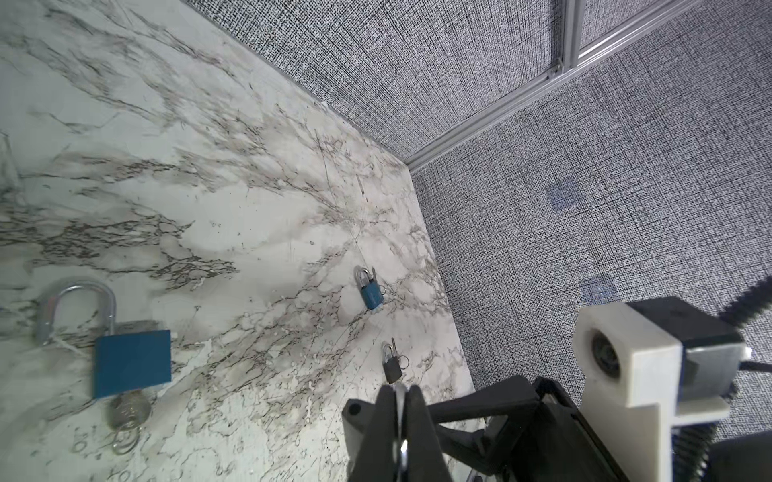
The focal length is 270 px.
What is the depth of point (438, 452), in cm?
6.5
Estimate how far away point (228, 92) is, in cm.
33.9
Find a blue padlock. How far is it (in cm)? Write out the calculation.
Location: (366, 282)
Opposite edges: (363, 268), (375, 307)
Apparent span = sqrt((375 - 363)**2 + (307 - 268)**2) = 41 px
Real span ~ 6.6 cm
Depth = focal length * real span / apparent span = 270 * 6.6 / 41 = 43.5 cm
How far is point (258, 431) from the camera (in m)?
0.24
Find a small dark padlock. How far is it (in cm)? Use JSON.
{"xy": [392, 370], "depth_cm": 41.3}
